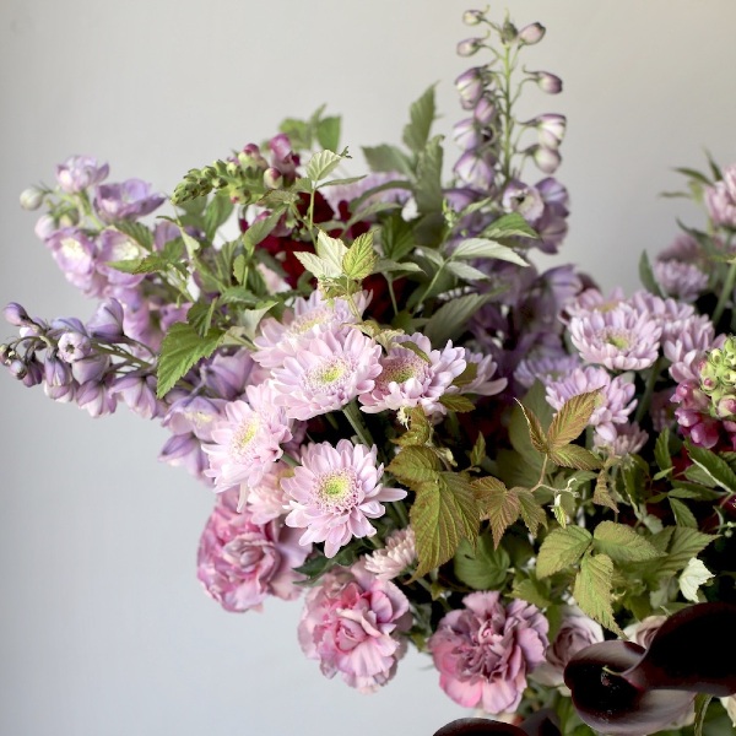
How far into the scene is the green leaf located at (x=443, y=519), counting from the camera?
1) 6.3 inches
2) 29.5 inches
3) 13.6 inches
Answer: 2)
Give me the depth of the pink carnation located at (x=356, y=627).
1) 51.2 inches
2) 21.9 inches
3) 14.3 inches
4) 33.5 inches
Answer: 4)
Tell me by how much pixel (x=394, y=160) is farther from the camera than pixel (x=627, y=346).
1) 3.2 inches
2) 6.5 inches
Answer: 2)
What is the depth value of pixel (x=667, y=536)?
1) 61.3 inches
2) 31.7 inches
Answer: 2)
Estimate the distance from the camera to pixel (x=680, y=358).
1) 32.8 inches
2) 49.5 inches
Answer: 1)
How far apart are pixel (x=627, y=346) and the green leaf located at (x=443, y=519) in real space, point to point?
1) 6.4 inches
2) 12.4 inches
Answer: 1)
